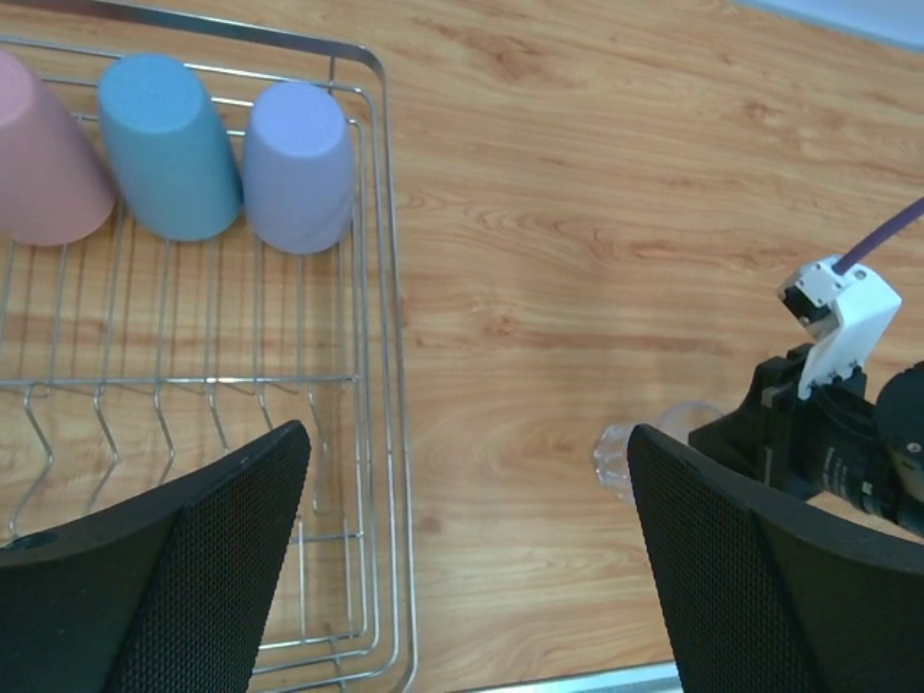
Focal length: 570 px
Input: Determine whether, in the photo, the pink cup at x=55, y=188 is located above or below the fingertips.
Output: Above
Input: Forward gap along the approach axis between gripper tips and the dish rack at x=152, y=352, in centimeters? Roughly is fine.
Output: 17 centimeters
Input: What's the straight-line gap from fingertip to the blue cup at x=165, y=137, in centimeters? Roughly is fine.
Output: 26 centimeters
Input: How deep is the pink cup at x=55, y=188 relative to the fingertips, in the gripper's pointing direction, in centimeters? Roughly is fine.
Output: 20 centimeters
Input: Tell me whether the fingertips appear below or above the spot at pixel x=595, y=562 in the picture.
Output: Above
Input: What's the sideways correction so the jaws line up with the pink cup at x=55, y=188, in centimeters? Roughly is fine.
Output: Left: 24 centimeters
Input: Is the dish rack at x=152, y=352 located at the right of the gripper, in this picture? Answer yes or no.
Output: No
